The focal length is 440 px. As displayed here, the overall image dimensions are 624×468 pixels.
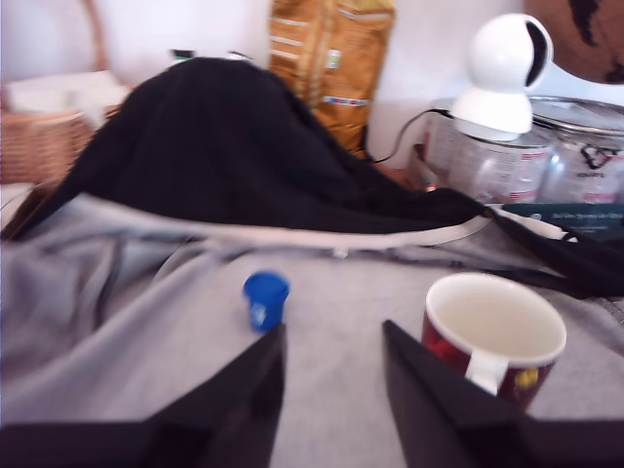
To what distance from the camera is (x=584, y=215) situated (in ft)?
1.646

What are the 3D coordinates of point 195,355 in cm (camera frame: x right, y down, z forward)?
(-8.7, 9.0, 32.3)

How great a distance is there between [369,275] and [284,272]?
84 millimetres

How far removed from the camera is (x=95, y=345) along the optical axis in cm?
30.6

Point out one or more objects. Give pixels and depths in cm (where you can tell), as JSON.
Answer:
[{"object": "cup", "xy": [492, 336]}, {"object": "capsule", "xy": [266, 297], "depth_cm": 34.3}]

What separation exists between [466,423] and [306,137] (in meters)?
0.424

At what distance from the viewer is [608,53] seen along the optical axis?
1.757 feet

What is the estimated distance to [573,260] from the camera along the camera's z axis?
419mm

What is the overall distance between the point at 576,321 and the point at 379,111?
0.443m

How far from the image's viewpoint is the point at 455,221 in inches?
18.05

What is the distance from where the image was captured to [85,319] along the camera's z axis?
0.339m

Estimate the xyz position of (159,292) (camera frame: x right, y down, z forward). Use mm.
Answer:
(-130, 51, 370)

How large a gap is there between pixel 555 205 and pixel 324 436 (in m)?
0.376

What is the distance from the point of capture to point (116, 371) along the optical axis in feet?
0.989

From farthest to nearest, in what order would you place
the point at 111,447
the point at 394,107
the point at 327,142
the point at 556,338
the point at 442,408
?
the point at 394,107 → the point at 327,142 → the point at 556,338 → the point at 442,408 → the point at 111,447

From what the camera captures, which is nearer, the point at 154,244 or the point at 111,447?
the point at 111,447

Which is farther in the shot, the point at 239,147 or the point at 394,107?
the point at 394,107

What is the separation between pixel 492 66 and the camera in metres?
0.499
